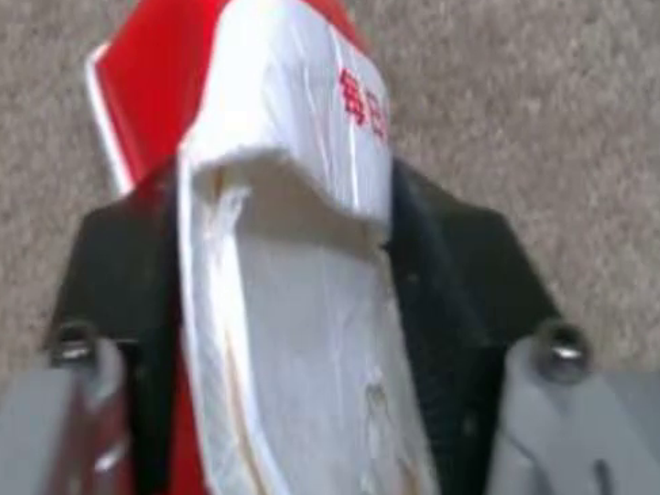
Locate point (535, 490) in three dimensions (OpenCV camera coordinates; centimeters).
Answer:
(2.5, 2.2, 8.8)

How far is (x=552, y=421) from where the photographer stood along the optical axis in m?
0.083

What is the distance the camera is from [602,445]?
0.077 metres

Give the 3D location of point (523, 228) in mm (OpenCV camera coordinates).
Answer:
(45, -4, 165)

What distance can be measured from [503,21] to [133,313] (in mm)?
123

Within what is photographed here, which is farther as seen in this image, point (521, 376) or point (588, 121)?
point (588, 121)

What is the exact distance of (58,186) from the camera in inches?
6.05

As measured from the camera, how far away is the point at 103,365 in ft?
0.257

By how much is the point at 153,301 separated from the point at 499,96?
110 mm

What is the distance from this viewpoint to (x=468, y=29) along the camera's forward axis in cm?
17.3

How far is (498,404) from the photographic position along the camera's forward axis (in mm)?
92

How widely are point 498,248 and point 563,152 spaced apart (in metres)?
0.075

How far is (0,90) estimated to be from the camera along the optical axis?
156 millimetres

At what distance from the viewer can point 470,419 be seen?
0.307ft

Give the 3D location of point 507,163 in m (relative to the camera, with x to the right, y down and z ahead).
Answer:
(0.042, -0.016, 0.168)

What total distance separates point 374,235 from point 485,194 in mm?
53

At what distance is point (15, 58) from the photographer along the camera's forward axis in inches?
6.21

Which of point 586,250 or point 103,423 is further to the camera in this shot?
point 586,250

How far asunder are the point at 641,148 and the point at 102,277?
5.35 inches

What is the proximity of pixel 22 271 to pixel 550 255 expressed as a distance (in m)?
0.125

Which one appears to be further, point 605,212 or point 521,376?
point 605,212
